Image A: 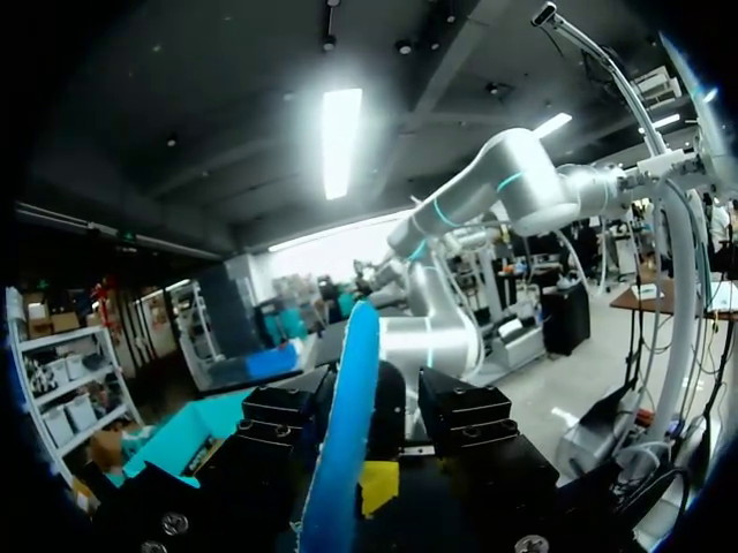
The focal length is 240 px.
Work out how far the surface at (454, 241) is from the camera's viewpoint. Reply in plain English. The depth is 135 cm.
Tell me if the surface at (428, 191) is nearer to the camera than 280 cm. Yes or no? no
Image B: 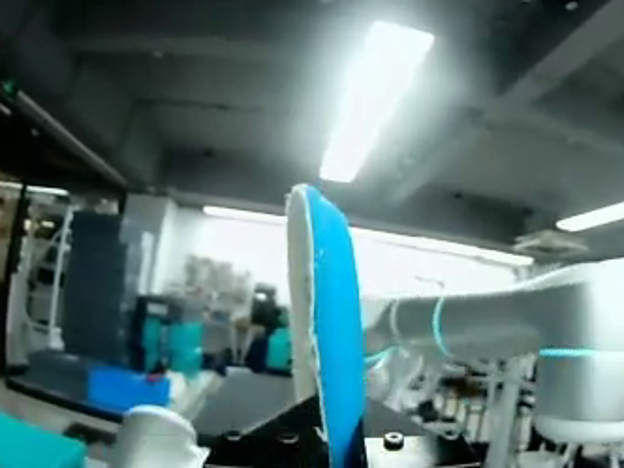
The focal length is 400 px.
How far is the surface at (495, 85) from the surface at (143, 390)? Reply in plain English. roughly 287 cm
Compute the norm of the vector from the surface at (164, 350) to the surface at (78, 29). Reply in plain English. I'd say 272 cm.
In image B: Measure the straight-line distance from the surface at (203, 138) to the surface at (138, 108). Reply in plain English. The distance is about 92 cm.
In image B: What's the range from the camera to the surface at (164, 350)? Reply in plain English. I'd estimate 190 cm.
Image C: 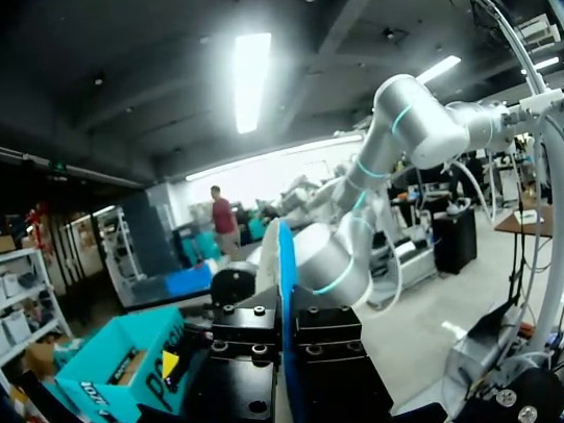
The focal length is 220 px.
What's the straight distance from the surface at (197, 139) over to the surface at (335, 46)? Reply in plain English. It's about 393 cm.
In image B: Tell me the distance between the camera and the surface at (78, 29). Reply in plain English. 259 cm, roughly.
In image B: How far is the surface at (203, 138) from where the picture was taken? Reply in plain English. It's about 469 cm away.
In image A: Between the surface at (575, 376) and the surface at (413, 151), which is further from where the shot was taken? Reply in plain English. Probably the surface at (413, 151).
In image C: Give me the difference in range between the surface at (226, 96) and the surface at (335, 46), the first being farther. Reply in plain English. It's 129 cm deeper.
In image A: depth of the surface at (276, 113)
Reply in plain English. Maybe 213 cm.
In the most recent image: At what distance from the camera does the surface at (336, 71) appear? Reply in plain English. 321 cm from the camera.
